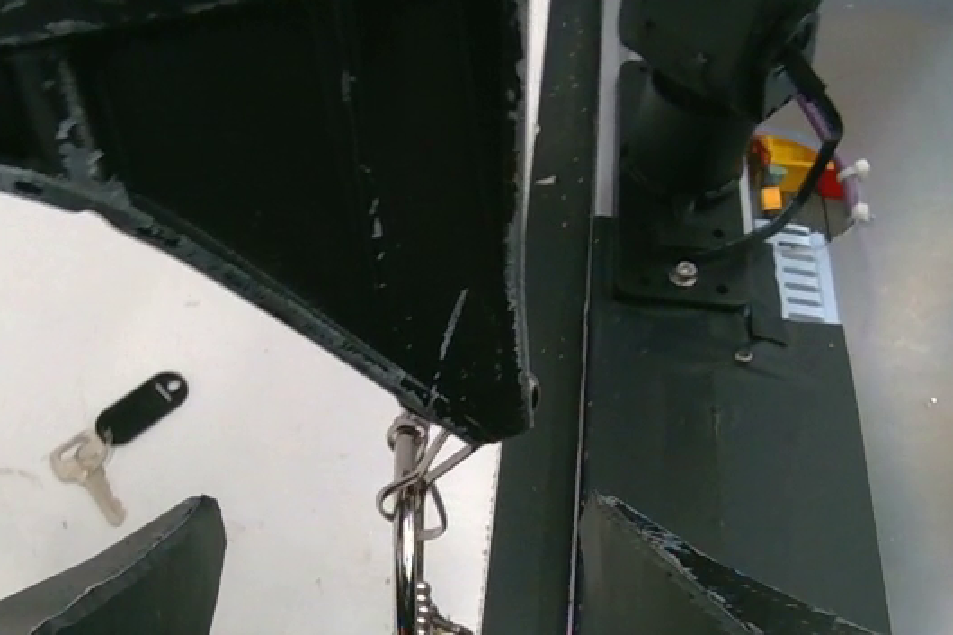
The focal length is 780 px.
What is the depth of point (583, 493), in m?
0.36
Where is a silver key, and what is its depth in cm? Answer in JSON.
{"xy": [78, 461], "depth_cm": 36.2}
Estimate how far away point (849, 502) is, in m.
0.35
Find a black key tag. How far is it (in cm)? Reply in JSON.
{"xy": [148, 403], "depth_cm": 37.5}
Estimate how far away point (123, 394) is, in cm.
38.1
